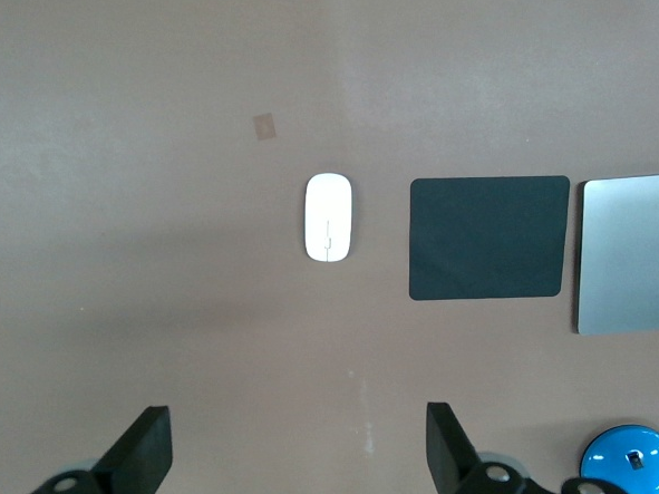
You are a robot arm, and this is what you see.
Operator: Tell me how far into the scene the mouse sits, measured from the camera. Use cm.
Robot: 54.2 cm
